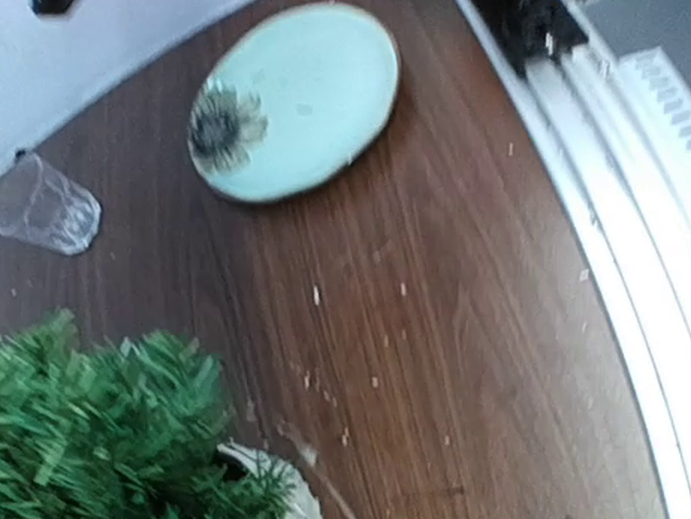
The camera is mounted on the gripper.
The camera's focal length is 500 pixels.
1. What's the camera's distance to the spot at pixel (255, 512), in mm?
About 162 millimeters from the camera.
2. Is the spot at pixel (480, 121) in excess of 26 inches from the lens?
Nope.
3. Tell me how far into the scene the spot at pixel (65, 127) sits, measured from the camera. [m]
It's 0.582 meters away.
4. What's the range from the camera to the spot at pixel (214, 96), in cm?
It's 45.1 centimeters away.
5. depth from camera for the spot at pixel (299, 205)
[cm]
Its depth is about 39.1 centimeters.
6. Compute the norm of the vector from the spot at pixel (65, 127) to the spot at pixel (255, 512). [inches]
Close to 23.7 inches.
